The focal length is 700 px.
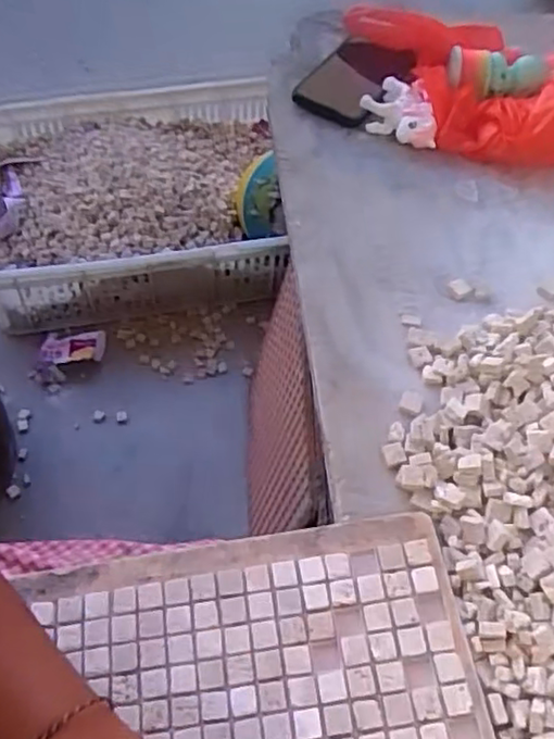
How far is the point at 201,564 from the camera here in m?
0.463

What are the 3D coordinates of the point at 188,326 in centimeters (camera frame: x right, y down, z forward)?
(-14.4, -7.0, 113.6)

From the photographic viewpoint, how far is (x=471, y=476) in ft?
1.589

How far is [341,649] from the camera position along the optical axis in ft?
1.409

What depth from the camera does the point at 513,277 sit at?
2.012 feet

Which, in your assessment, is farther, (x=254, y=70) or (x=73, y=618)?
(x=254, y=70)

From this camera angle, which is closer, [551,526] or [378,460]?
[551,526]

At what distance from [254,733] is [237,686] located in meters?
0.027

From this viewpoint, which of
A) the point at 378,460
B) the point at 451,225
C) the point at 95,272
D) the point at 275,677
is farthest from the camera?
the point at 95,272

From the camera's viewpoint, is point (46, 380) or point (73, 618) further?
point (46, 380)

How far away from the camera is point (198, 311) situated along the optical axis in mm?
1151

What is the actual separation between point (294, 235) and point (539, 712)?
39.3cm

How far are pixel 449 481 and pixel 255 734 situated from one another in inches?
7.99

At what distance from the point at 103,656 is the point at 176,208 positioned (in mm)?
764

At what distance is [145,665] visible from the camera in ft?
1.400

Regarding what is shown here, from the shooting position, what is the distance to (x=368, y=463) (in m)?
0.511

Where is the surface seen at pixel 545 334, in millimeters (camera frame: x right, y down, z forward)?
(209, -28, 552)

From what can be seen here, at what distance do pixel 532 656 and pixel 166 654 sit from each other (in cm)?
21.7

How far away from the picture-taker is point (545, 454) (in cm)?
48.2

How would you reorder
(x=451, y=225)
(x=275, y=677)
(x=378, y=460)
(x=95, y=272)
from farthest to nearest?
(x=95, y=272) > (x=451, y=225) > (x=378, y=460) > (x=275, y=677)

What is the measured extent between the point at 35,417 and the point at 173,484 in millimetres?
224

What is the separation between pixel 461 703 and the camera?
40.9cm

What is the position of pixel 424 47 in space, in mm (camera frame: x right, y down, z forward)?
(156, -341, 740)
